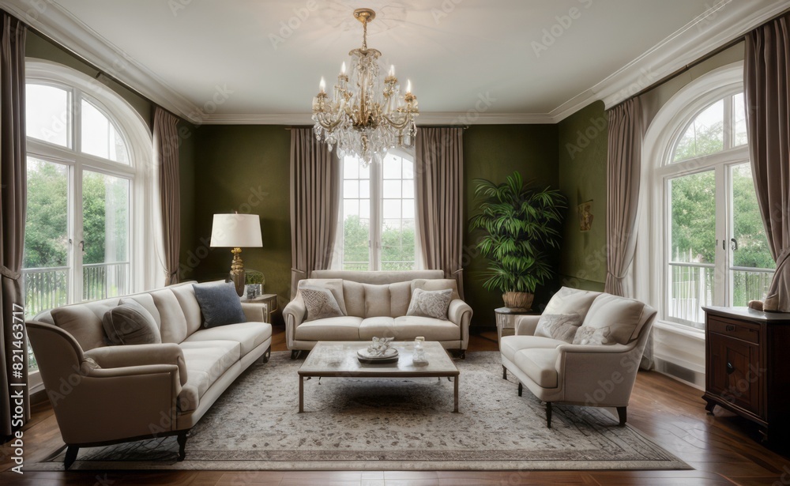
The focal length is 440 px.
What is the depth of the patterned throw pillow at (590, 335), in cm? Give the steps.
Endpoints: (572, 341), (614, 342)
True span ≈ 29.4 cm
Apparent span = √((614 - 572)² + (342 - 341)²) = 42 px
Depth = focal length · true span / apparent span = 440 · 29.4 / 42 = 308.0 cm
